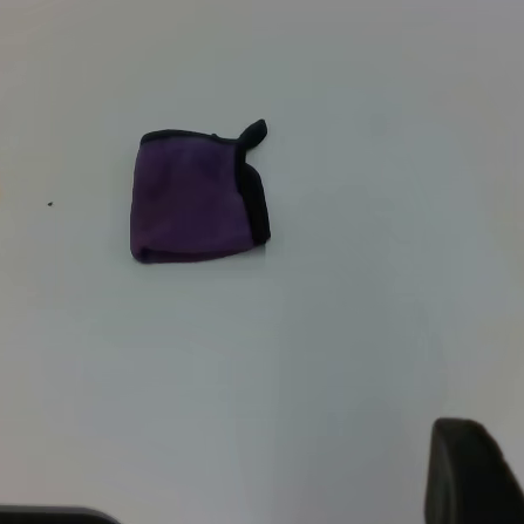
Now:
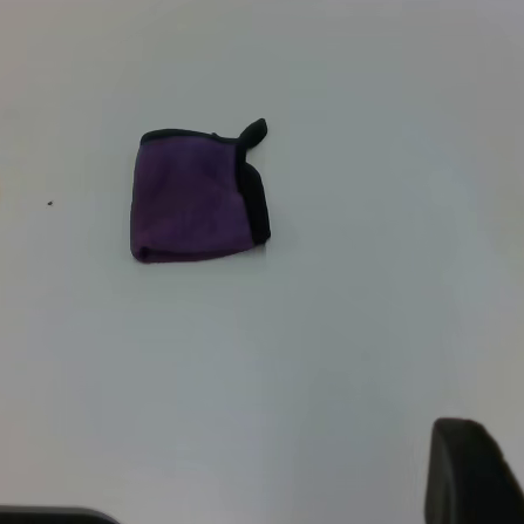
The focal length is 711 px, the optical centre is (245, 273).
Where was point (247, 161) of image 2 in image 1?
[247, 161]
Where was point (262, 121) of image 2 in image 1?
[261, 122]
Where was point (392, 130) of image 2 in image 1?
[392, 131]
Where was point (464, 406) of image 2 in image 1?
[464, 406]
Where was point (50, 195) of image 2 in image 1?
[50, 196]
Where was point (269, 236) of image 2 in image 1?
[269, 237]
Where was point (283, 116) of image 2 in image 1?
[283, 115]
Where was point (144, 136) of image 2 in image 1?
[144, 137]
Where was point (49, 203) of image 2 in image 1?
[49, 204]
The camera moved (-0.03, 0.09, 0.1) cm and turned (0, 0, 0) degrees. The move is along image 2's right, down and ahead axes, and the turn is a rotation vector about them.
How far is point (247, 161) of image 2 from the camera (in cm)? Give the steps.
Match in image 1: (247, 161)
Lens distortion: small
Corrected for the turn = (247, 161) rotated by (0, 0, 0) degrees = (247, 161)
Shift in x = 247 − 247 = 0 px, too small to triangulate
Depth ≈ 62.1 cm
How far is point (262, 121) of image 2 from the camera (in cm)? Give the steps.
Match in image 1: (261, 122)
Lens distortion: small
Corrected for the turn = (261, 122) rotated by (0, 0, 0) degrees = (261, 122)
Shift in x = 261 − 262 = -1 px, too small to triangulate
Depth ≈ 64.5 cm
